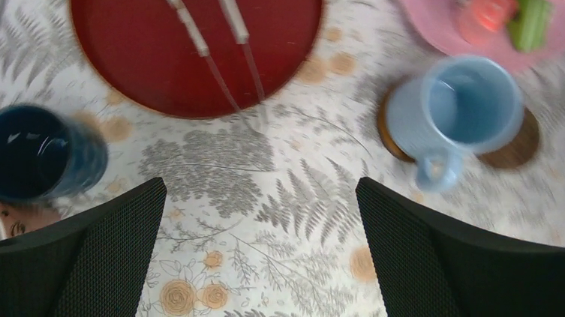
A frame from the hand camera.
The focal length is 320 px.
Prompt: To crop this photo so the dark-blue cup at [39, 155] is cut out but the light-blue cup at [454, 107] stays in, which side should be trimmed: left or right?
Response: left

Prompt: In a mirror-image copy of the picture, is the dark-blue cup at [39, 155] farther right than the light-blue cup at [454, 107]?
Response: yes

